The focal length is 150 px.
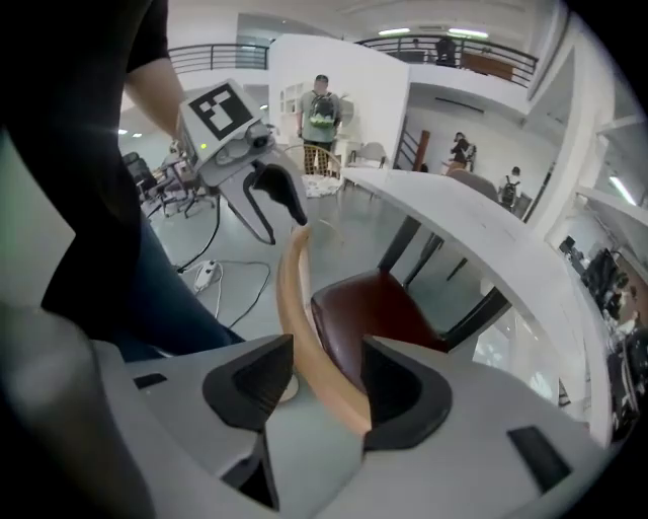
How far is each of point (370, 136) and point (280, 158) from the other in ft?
8.681

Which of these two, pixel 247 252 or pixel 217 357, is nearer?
pixel 217 357

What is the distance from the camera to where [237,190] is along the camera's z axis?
154 mm

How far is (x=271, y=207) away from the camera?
1.704 m

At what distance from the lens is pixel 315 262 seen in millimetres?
1153

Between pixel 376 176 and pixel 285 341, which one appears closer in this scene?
pixel 285 341

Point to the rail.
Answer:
(305, 325)

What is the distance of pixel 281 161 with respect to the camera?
17.7cm

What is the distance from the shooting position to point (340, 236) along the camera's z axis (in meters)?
1.390

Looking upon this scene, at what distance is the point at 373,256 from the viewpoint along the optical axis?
1.244m

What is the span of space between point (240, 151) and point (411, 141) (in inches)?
165.72

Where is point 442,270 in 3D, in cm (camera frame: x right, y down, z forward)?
(106.8, 9.5, 119.6)

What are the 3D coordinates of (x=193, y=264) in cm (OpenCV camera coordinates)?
(-108.5, 3.5, 101.8)

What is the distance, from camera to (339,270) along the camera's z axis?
3.664ft

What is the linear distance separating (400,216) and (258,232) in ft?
6.623

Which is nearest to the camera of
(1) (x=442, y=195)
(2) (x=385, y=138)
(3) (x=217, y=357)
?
(3) (x=217, y=357)

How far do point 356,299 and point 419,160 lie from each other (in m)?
3.707

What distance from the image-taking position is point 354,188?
7.961ft
